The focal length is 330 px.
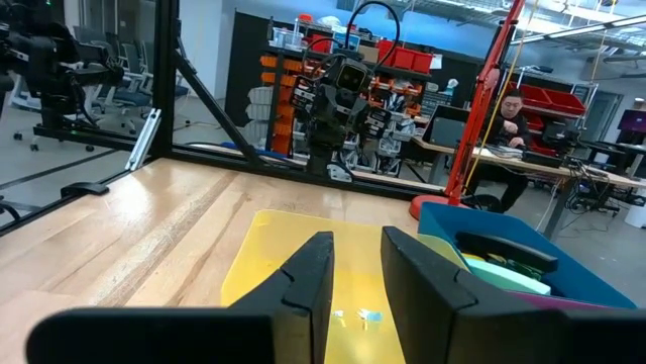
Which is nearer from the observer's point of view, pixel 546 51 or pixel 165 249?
pixel 165 249

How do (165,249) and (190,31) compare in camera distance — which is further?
(190,31)

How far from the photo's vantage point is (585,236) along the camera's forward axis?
3.42 m

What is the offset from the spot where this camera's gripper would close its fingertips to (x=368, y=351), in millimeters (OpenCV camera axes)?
(28, 124, 171)

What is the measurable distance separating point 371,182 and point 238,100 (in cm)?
377.6

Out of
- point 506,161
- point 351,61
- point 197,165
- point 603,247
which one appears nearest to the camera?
point 351,61

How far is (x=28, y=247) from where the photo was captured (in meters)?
0.37

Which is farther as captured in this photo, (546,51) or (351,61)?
(546,51)

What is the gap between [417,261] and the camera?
7.8 centimetres

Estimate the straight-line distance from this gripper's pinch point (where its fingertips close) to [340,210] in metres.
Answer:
0.54

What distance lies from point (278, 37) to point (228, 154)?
2.29 meters

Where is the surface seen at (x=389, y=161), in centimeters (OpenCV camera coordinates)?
(48.1, -17.7, 242.7)

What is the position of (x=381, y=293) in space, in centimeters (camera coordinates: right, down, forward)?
(7.1, 13.5, 40.7)

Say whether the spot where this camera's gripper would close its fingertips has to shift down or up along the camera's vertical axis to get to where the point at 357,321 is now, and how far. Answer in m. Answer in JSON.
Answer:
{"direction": "down", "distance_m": 0.114}

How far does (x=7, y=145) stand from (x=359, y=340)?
3.52 m

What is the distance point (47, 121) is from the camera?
2.332ft

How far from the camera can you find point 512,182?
9.017 feet

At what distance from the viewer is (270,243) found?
0.43 meters

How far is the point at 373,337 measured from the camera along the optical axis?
296 mm

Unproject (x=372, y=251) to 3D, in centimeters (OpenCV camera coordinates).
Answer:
(6.5, 8.7, 43.5)

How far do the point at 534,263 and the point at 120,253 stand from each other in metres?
0.54

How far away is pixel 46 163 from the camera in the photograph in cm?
245.3

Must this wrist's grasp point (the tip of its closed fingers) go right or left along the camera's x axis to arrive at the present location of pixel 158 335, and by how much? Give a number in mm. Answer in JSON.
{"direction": "left", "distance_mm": 29}

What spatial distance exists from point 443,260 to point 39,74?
2.859 ft

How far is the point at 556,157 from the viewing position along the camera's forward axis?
2642 mm

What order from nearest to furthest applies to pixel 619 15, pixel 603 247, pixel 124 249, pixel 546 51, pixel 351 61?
pixel 124 249 < pixel 351 61 < pixel 603 247 < pixel 619 15 < pixel 546 51

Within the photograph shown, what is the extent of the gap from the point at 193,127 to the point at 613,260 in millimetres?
4698
